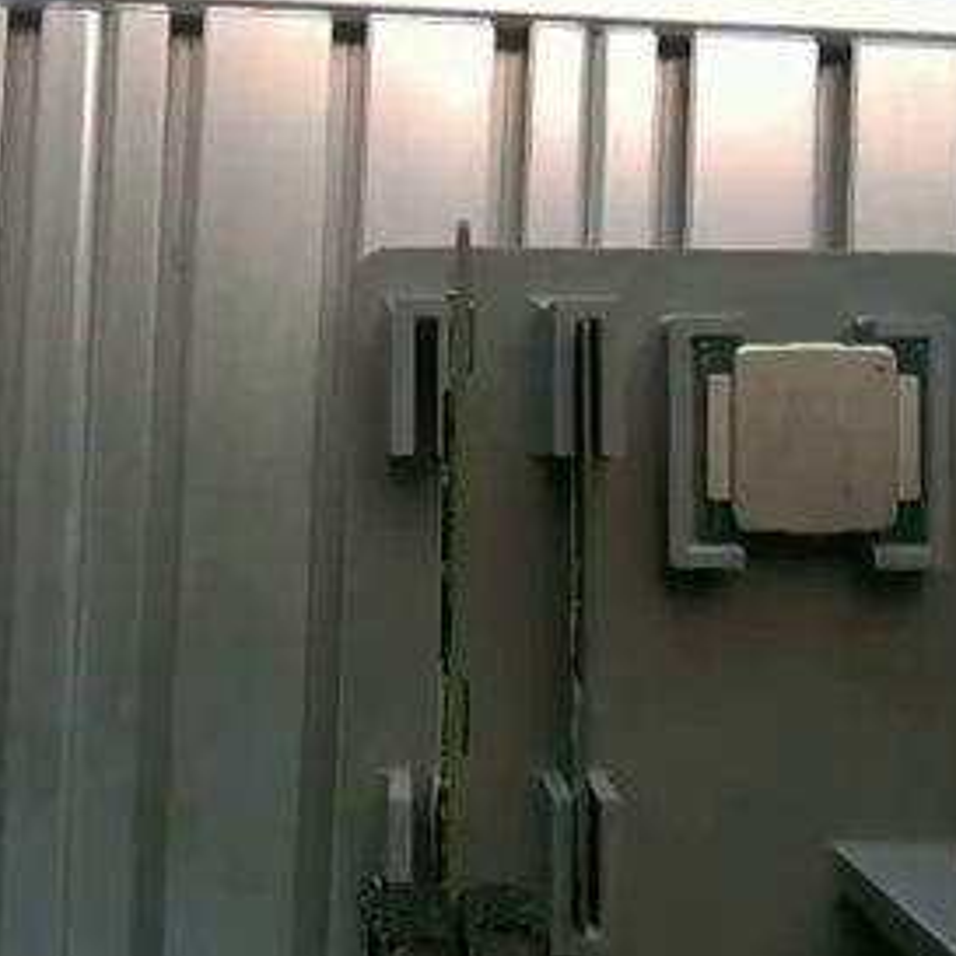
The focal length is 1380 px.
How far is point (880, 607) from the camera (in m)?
0.329
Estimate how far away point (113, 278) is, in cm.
33.5
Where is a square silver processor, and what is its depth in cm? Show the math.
Pixel: (817, 404)
Endpoints: (817, 344), (817, 534)
Size in pixels = 534 - 344 = 190 px
Real size ≈ 4.3 cm
Depth = focal length · real size / size in pixels = 1380 · 4.3 / 190 = 31.2 cm
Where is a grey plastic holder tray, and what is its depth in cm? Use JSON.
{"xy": [817, 695], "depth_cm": 32.8}
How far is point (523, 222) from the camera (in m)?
0.339
